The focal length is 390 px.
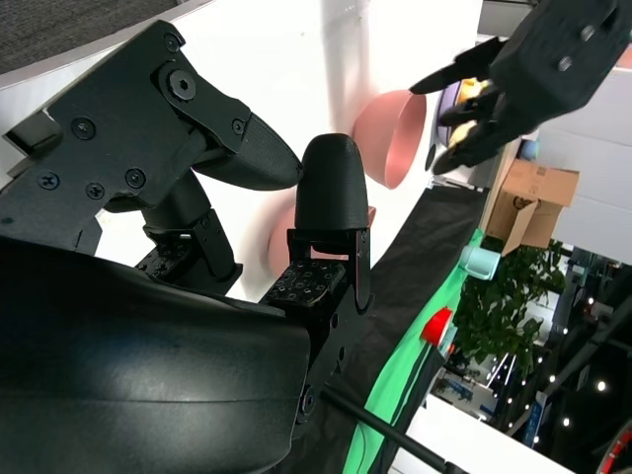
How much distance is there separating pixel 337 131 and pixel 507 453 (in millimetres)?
1877

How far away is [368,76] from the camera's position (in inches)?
17.14

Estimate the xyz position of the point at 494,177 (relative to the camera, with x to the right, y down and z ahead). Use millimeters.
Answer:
(753, -268, 1664)

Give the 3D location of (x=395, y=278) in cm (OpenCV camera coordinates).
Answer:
(19.4, 9.9, 98.8)

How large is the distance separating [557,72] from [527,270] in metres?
3.961

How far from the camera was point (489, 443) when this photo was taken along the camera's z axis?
1.741 m

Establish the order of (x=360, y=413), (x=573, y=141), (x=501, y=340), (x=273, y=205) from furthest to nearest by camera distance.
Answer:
(x=501, y=340), (x=573, y=141), (x=360, y=413), (x=273, y=205)

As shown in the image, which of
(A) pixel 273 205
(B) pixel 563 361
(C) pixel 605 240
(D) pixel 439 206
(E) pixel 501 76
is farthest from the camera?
(B) pixel 563 361

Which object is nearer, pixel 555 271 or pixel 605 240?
pixel 605 240

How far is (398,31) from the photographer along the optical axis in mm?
456

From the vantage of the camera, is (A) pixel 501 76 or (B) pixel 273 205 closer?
(A) pixel 501 76

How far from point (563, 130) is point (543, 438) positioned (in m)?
5.130

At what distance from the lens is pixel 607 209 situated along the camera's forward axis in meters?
2.008

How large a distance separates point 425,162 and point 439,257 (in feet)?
1.152

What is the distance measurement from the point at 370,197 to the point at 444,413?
1.583 m

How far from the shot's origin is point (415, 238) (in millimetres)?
1047

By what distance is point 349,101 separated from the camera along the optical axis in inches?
16.52

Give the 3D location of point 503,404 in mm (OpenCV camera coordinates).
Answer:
(2457, 2195, 5143)

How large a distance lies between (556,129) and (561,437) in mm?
4996

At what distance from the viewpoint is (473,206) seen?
1079mm

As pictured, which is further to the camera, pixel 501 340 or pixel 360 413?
pixel 501 340

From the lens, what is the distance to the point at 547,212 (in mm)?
1941

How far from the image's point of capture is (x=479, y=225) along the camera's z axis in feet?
3.657
